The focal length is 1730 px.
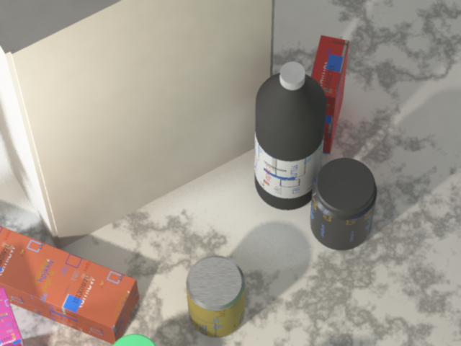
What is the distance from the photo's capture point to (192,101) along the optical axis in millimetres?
2147

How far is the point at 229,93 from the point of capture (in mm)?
2183

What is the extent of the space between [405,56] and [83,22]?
0.71 m

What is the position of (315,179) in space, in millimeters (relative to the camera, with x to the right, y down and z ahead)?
(110, 8, 2233)

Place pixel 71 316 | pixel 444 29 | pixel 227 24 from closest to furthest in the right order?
pixel 227 24 → pixel 71 316 → pixel 444 29

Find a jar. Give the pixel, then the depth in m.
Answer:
[343, 204], 2.197 m

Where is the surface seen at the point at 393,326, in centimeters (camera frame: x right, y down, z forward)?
(21.3, 20.0, 226.4)

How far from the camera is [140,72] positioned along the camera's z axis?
2010mm

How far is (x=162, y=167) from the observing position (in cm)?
226.5

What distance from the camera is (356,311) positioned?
2.27 m

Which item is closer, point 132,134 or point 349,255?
point 132,134

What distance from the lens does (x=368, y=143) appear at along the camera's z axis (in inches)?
93.49

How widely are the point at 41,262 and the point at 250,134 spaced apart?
1.084 feet

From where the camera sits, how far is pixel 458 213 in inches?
91.74

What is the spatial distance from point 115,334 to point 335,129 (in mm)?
420

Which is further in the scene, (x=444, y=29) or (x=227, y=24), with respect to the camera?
(x=444, y=29)

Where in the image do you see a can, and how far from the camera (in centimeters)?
(215, 296), 216.6 centimeters

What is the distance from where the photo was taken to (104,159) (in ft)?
7.06

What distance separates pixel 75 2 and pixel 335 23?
26.86 inches
